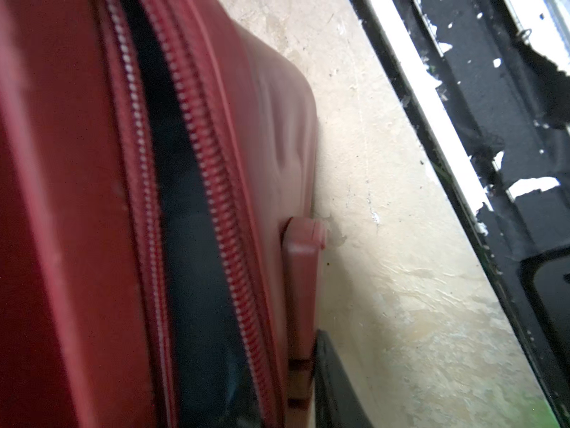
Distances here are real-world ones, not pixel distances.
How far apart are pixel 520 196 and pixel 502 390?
0.369 ft

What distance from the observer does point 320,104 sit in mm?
154

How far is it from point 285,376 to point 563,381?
0.169 meters

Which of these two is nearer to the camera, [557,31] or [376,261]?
[557,31]

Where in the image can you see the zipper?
(221, 222)

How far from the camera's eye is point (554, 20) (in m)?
0.101

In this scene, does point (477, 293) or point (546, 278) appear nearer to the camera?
point (546, 278)

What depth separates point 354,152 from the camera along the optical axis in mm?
152

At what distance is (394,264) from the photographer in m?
0.156

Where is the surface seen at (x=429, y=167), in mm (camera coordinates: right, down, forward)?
(84, -25, 136)

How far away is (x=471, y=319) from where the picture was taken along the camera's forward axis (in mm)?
143

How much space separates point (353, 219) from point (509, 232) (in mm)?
83

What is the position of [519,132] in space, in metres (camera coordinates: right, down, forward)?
(0.116, -0.038, 0.114)

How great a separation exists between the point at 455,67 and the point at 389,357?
0.175m

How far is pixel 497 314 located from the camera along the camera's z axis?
5.36 inches

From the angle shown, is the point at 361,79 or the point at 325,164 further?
the point at 325,164

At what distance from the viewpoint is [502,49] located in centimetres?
11.1

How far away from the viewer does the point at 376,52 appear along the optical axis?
0.135 meters
